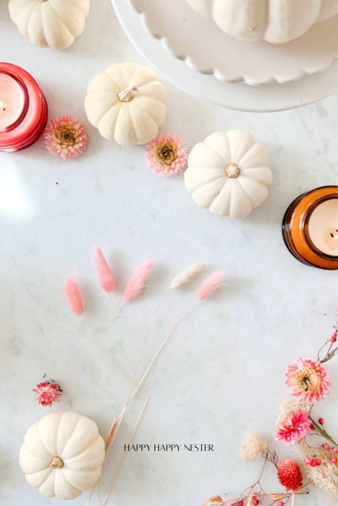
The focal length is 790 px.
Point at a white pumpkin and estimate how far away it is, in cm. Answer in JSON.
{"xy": [229, 173], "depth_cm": 68.3}
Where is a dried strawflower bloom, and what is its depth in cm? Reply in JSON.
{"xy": [66, 138], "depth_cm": 71.5}
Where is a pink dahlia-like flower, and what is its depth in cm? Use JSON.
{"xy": [308, 380], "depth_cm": 70.4}
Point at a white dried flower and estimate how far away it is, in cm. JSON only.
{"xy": [187, 275], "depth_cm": 72.5}
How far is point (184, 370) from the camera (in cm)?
73.8
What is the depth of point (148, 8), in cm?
52.4
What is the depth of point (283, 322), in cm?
73.9
